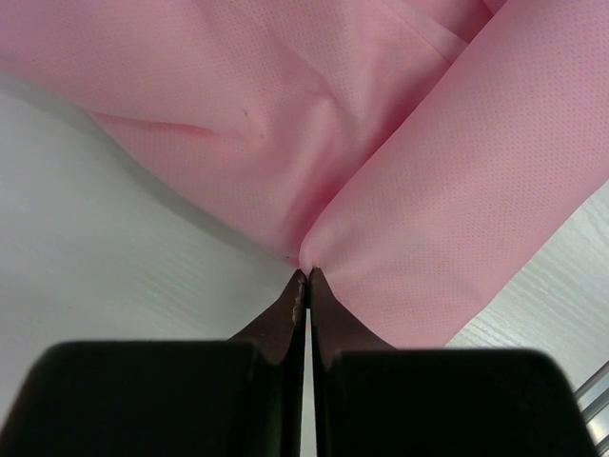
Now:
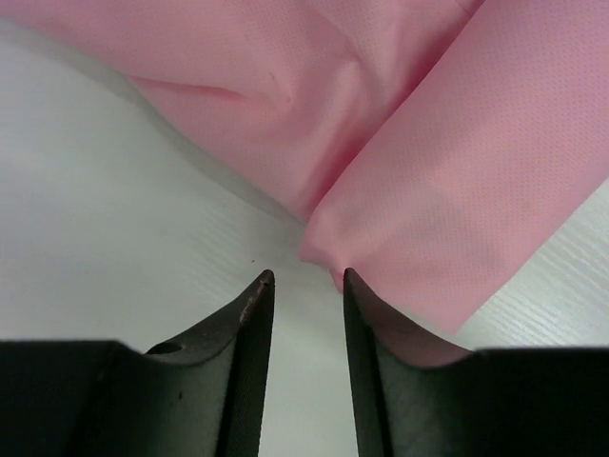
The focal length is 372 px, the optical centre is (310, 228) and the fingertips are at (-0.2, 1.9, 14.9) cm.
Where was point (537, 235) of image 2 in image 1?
[507, 271]
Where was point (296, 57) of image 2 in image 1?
[269, 93]
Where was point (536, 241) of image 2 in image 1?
[506, 276]
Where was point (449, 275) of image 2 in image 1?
[425, 307]
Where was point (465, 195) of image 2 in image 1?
[445, 234]
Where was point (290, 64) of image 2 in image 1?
[263, 100]
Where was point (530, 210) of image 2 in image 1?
[504, 248]
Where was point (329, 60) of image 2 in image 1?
[303, 97]
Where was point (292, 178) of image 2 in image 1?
[270, 214]
